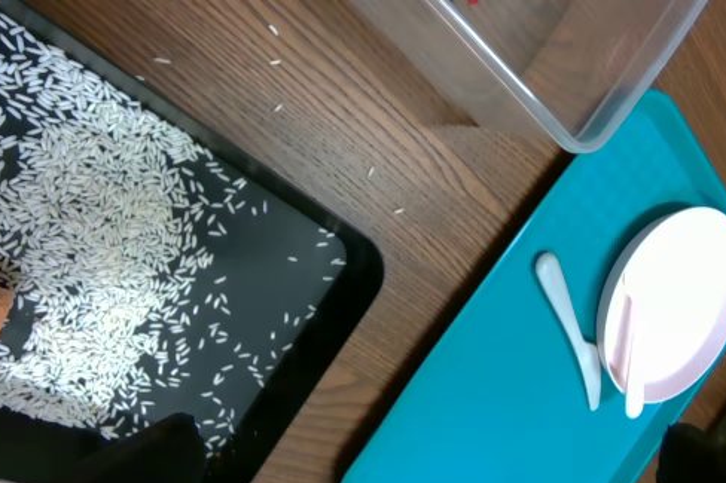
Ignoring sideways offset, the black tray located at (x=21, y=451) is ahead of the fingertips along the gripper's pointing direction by 10.1cm.
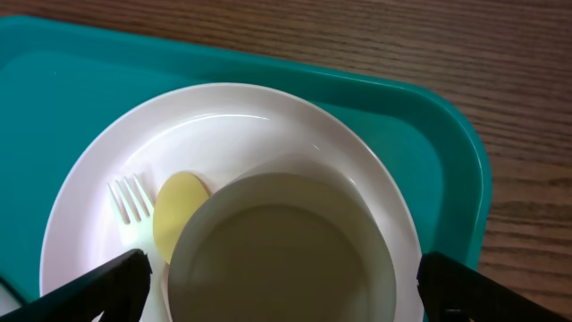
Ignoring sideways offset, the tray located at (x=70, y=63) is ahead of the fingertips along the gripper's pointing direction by 11.0cm.
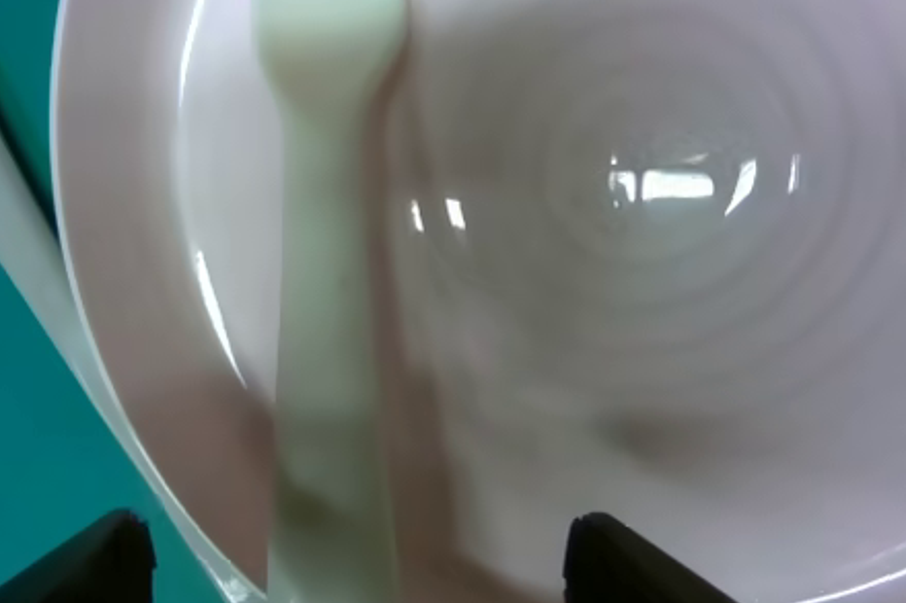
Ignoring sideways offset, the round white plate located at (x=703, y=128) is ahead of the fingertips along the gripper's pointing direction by 3.3cm.
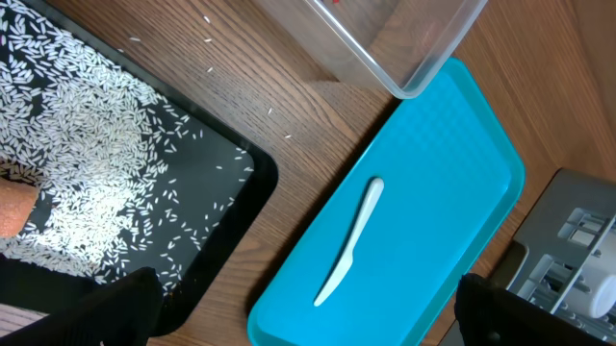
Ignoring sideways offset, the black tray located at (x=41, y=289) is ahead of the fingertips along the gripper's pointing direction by 10.1cm.
